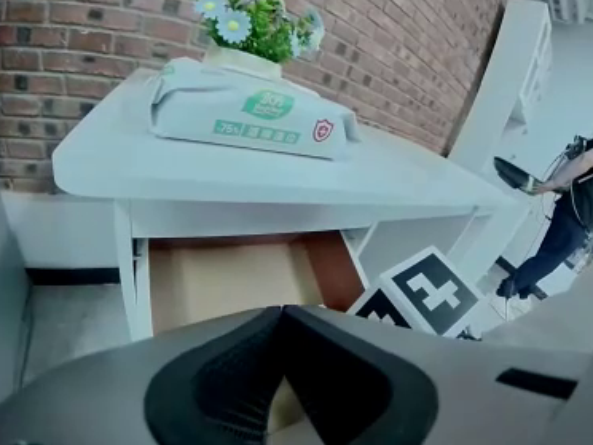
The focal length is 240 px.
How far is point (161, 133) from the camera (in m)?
0.144
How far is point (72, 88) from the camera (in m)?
0.465
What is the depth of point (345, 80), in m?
0.826
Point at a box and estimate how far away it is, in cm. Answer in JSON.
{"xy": [203, 104], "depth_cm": 14.2}
